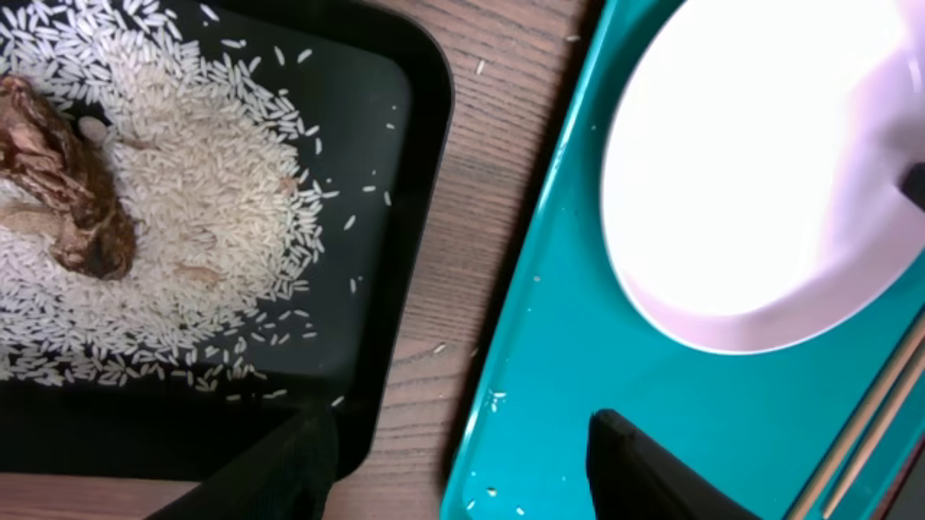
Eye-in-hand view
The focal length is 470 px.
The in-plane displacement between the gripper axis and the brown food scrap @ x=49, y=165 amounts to 13.6 cm to the left and 3.3 cm up.
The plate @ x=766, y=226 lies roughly 21.8 cm from the fingertips.
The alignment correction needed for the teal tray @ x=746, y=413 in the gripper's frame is 17.4 cm to the right and 13.7 cm down.
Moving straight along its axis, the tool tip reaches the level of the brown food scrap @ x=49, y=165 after 8.1 cm.
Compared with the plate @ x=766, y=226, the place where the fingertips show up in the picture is lower.
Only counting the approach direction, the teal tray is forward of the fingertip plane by 14.5 cm.
